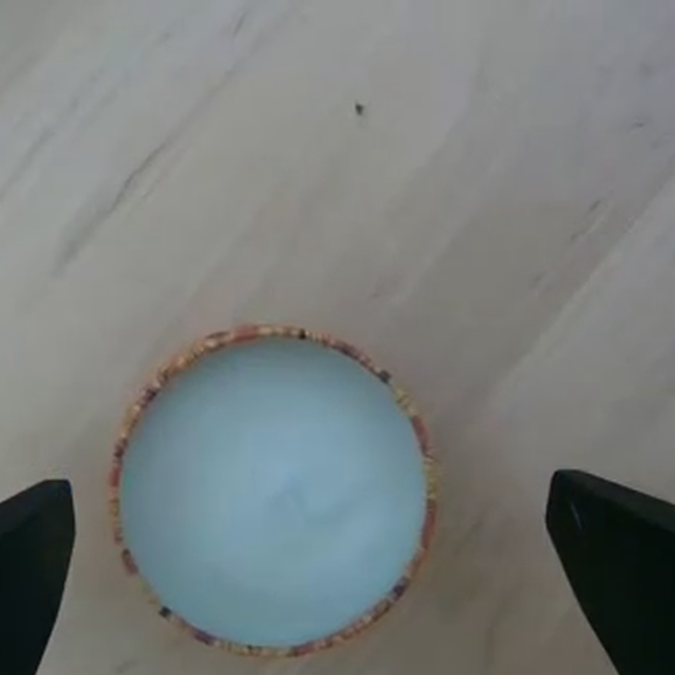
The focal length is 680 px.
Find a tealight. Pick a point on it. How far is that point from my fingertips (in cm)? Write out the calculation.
Where the fingertips would meet: pixel (306, 498), depth ≈ 11.0 cm
Tealight: pixel (275, 489), depth ≈ 12.3 cm
Ahead = object depth − fingertip depth = 12.3 − 11.0 = 1.3 cm
Right of the fingertips ≈ -0.4 cm
Down from the fingertips ≈ 0.1 cm
Total distance = √(ahead² + right² + down²) = √(1.3² + (-0.4)² + 0.1²) = 1.4 cm
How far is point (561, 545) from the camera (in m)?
0.105
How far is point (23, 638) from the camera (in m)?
0.089
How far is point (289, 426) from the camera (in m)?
0.123
